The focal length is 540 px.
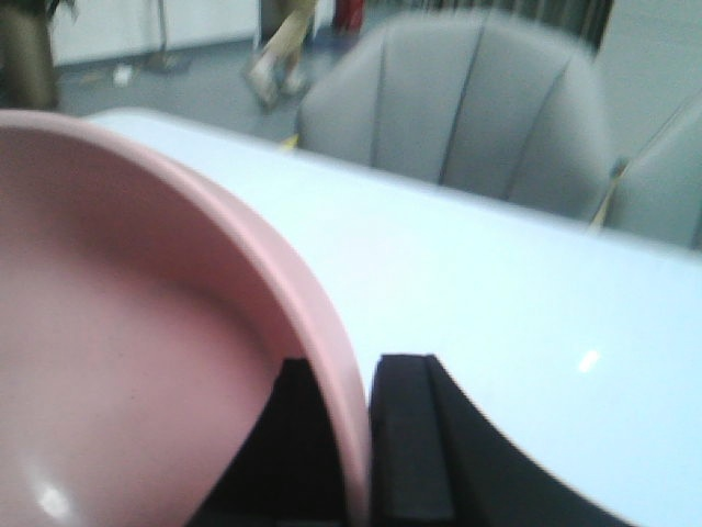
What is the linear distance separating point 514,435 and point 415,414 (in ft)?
0.918

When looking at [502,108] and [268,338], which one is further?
[502,108]

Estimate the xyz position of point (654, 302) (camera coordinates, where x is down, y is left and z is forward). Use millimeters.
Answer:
(46, -272, 484)

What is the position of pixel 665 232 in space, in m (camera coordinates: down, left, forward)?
(-0.026, -0.440, 0.755)

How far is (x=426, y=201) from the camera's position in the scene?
627 millimetres

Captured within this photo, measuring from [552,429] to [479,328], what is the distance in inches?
4.02

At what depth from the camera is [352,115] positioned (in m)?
0.904

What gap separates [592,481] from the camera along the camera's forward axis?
31.8 cm

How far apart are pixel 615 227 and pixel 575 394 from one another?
44.5cm

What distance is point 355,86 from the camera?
0.894 m

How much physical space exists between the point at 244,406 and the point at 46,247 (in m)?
0.067

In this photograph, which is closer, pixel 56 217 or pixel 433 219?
pixel 56 217

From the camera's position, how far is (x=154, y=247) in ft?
0.462

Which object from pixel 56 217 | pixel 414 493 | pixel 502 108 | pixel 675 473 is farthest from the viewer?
pixel 502 108

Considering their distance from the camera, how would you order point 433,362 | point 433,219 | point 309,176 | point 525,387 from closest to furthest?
point 433,362 < point 525,387 < point 433,219 < point 309,176

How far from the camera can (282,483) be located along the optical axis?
8.1cm

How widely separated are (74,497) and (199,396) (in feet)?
0.142

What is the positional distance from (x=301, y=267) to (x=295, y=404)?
26 millimetres

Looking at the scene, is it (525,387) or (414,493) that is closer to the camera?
(414,493)

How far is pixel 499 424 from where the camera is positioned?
13.79 inches

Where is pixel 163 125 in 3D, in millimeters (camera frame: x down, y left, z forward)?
(-177, 260, 767)

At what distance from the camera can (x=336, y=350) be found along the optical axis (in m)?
0.093

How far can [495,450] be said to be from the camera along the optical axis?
0.261 feet
